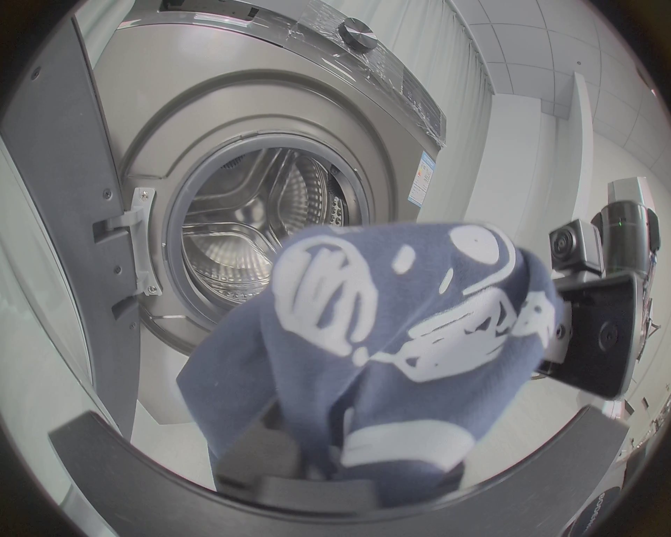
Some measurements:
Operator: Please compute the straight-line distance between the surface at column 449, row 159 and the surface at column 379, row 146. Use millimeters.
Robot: About 1618 mm apart.
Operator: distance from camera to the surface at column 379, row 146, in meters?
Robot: Depth: 0.255 m.
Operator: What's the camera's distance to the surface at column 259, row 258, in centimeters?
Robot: That's 53.9 cm.
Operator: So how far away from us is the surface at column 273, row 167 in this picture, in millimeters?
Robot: Estimated at 440 mm.
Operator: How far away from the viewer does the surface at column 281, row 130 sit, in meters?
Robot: It's roughly 0.177 m from the lens.
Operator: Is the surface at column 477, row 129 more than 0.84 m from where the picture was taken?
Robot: yes
